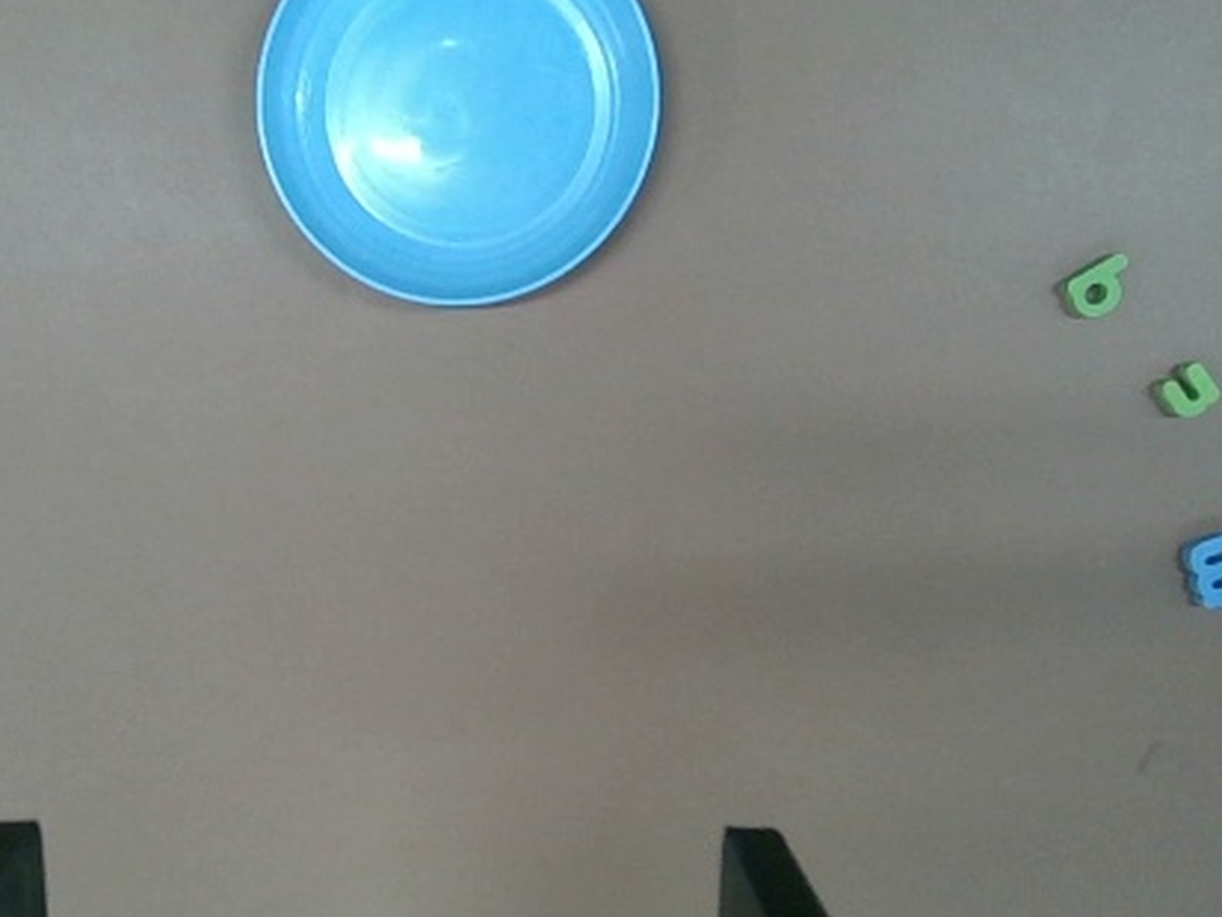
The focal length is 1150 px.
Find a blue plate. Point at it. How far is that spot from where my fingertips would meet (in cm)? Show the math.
Where the fingertips would meet: at (381, 892), depth ≈ 16.4 cm
Blue plate: at (460, 78), depth ≈ 58.2 cm
Forward = object depth − fingertip depth = 58.2 − 16.4 = 41.8 cm
Right of the fingertips ≈ 1.4 cm
Down from the fingertips ≈ -25.6 cm
Distance = √(forward² + right² + down²) = √(41.8² + 1.4² + (-25.6)²) = 49.0 cm
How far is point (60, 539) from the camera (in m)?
0.636
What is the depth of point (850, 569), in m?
0.616
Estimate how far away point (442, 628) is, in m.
0.633
